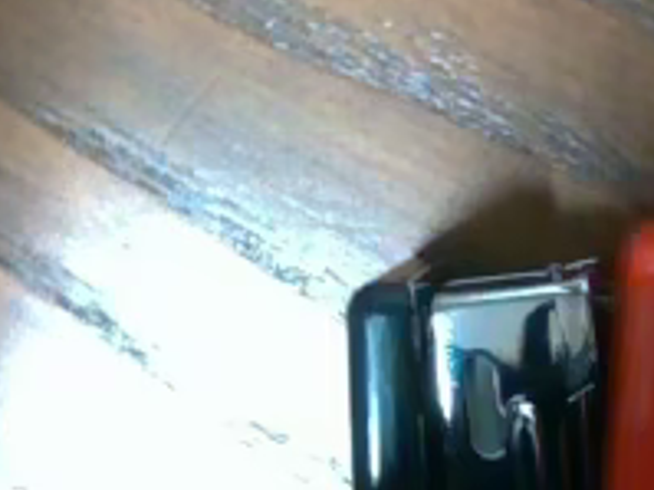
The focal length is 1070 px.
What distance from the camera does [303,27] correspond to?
100mm

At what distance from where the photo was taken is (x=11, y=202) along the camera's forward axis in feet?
0.363

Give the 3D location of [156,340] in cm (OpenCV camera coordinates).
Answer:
(-1.5, 0.9, 10.9)

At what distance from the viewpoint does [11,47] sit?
10.8 centimetres

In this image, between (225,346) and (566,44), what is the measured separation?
0.141ft

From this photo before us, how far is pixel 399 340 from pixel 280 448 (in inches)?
0.94

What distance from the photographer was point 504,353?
0.086 m

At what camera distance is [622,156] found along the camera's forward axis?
0.306ft

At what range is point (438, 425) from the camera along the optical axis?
0.283 ft

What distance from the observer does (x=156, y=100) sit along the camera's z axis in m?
0.105

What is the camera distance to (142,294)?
108 mm

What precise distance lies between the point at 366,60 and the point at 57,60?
0.096 feet

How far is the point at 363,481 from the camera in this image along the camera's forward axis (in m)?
0.089

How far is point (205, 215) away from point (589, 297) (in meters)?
0.039

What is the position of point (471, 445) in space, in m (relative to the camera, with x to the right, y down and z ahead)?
(0.012, 0.016, 0.085)

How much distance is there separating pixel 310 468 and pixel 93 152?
1.42 inches

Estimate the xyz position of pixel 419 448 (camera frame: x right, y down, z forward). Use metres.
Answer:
(0.008, 0.016, 0.087)
